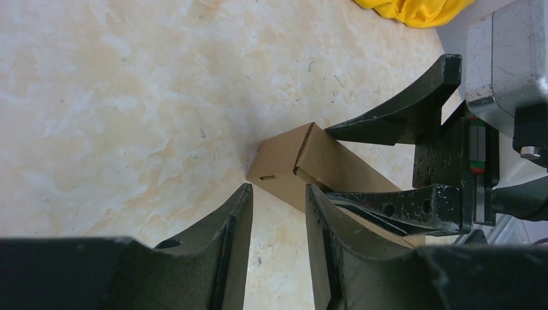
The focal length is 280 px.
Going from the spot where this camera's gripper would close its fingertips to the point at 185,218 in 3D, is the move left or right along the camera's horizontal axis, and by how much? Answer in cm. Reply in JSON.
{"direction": "left", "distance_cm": 8.7}

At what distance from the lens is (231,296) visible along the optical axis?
0.083 m

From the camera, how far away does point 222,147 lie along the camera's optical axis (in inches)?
11.60

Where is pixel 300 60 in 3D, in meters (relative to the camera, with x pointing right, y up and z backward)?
(0.029, 0.128, -0.377)

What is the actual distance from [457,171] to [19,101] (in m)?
0.305

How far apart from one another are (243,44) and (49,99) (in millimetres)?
200

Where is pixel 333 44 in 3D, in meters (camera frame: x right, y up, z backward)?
(0.082, 0.166, -0.420)

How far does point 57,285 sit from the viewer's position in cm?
3.0

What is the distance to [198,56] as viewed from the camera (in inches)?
11.73

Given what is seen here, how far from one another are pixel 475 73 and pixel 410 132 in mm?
118

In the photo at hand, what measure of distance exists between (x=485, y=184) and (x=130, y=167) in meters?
0.259

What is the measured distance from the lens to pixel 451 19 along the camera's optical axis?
1.936 ft

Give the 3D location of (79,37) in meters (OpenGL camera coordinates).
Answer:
(-0.173, 0.103, -0.241)

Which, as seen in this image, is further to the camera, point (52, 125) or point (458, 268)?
point (52, 125)

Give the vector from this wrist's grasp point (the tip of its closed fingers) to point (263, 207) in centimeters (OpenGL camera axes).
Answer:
(-1.6, -3.9, -15.9)

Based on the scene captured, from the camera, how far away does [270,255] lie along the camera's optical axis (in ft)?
0.989

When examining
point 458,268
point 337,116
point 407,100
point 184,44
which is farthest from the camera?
point 337,116

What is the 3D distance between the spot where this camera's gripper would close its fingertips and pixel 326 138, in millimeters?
110

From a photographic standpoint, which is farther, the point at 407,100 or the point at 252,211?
the point at 407,100

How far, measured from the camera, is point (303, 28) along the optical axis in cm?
39.2

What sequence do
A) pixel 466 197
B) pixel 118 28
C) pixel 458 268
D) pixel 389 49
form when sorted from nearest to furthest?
1. pixel 458 268
2. pixel 466 197
3. pixel 118 28
4. pixel 389 49

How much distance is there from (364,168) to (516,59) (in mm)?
176

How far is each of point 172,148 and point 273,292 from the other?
0.599 feet

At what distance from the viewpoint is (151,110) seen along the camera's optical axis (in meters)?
0.262

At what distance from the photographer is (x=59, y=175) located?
0.216 meters

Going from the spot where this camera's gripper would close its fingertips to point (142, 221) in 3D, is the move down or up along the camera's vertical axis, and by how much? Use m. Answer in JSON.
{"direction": "down", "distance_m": 0.038}

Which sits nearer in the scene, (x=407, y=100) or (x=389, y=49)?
(x=407, y=100)
